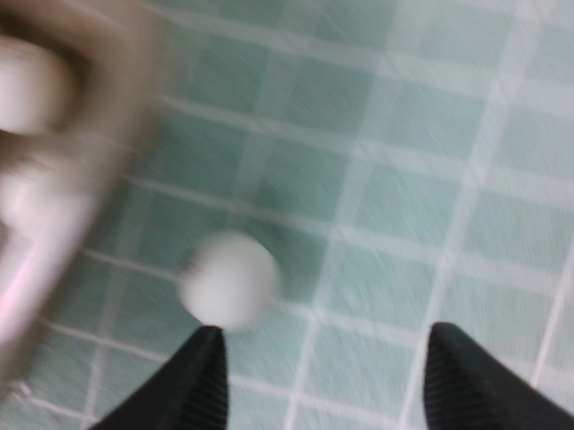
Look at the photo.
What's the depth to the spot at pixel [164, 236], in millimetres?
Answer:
It's about 240mm away.
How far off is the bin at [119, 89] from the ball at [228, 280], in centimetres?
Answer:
Estimated: 10.4cm.
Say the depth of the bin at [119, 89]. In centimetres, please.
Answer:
Maybe 23.9cm.
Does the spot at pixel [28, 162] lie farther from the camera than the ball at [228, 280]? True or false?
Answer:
true
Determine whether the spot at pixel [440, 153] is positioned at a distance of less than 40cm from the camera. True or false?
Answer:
true
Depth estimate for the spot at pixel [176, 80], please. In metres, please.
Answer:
About 0.233m.
